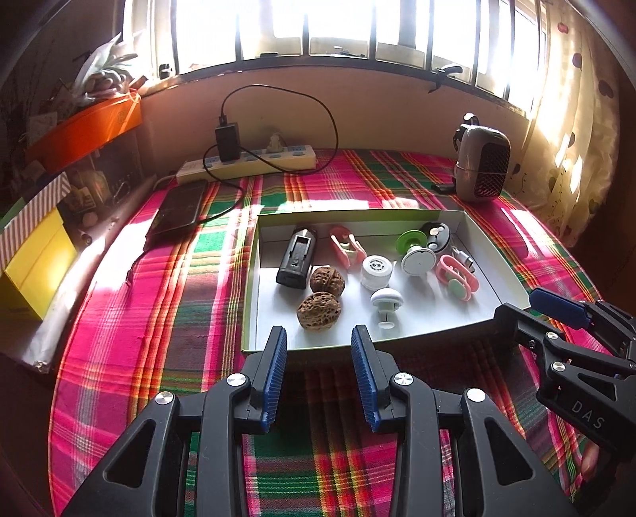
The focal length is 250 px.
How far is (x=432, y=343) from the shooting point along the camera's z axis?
155 mm

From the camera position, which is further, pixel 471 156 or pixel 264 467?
pixel 471 156

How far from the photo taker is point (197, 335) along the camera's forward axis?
17.9 cm

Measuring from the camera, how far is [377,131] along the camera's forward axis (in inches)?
19.10

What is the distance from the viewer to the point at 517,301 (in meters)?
0.176

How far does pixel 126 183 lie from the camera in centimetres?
37.5

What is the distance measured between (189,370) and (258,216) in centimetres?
15.7

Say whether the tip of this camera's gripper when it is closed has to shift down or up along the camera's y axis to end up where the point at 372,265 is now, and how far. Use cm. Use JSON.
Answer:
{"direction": "up", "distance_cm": 3.9}

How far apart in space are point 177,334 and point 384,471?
189mm

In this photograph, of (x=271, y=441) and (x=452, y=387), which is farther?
(x=452, y=387)

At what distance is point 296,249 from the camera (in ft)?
0.719

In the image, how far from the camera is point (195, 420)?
63 mm

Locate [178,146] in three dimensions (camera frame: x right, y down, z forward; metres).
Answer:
(-0.318, -0.282, 0.441)

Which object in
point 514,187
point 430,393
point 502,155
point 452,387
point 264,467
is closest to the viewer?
point 430,393

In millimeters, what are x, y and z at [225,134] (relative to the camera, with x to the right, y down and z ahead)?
(-160, -236, 358)

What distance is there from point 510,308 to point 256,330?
0.180m

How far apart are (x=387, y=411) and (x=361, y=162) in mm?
467

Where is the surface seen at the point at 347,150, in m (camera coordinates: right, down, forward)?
(0.066, -0.270, 0.502)

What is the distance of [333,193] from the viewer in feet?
1.134

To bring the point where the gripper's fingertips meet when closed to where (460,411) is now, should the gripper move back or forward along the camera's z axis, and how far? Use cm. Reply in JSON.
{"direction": "back", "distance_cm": 6.8}

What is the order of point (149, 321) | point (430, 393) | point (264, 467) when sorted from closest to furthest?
point (430, 393), point (264, 467), point (149, 321)

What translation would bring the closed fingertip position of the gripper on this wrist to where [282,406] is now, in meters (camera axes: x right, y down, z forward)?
(-0.023, 0.056, 0.014)

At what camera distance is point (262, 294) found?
208 mm

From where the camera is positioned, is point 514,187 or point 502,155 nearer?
point 502,155

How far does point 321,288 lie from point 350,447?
0.119 metres

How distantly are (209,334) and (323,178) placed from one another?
0.992ft

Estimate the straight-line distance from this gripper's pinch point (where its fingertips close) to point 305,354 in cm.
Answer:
2.0
